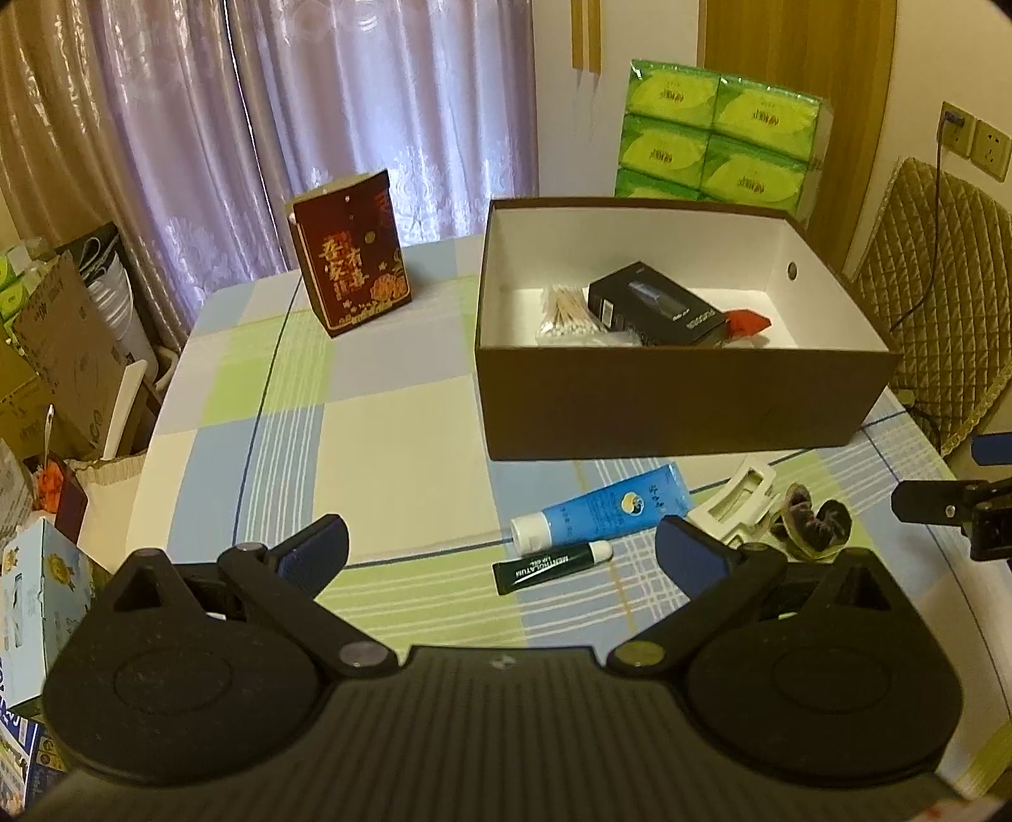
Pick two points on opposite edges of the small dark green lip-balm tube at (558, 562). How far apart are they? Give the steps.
Physical size ~ 8.4 cm
Opposite edges: (495, 580), (611, 548)
Apparent size = sqrt((611 - 495)**2 + (580 - 548)**2) = 120 px
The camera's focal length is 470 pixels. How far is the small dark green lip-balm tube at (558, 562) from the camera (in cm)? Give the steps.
Depth = focal length * physical size / apparent size = 470 * 8.4 / 120 = 32.9 cm
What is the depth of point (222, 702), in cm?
4.3
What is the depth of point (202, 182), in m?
1.097
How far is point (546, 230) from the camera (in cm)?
48.2
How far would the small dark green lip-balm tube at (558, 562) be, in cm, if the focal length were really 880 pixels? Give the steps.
Depth = focal length * physical size / apparent size = 880 * 8.4 / 120 = 61.6 cm
